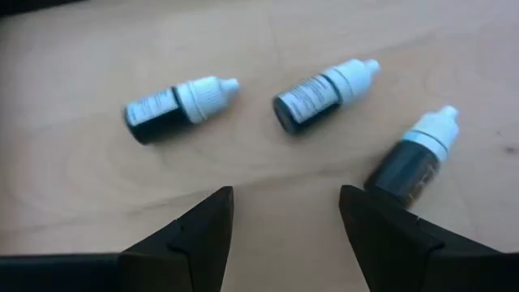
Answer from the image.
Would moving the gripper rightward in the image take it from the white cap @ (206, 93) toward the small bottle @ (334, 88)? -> Yes.
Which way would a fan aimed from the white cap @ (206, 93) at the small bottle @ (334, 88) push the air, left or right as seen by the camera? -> Right.
